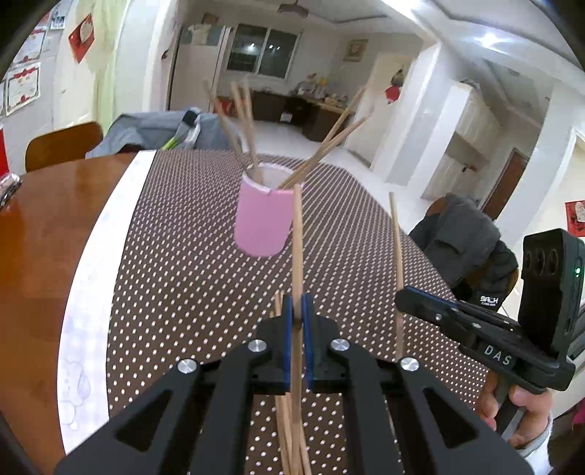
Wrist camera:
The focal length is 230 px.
dotted brown tablecloth (x, y) - (190, 278)
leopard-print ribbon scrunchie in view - no
estimated depth of the point at (110, 321) - 176 millimeters
pink cup (x, y) - (262, 216)
pixel of the chopstick - (297, 238)
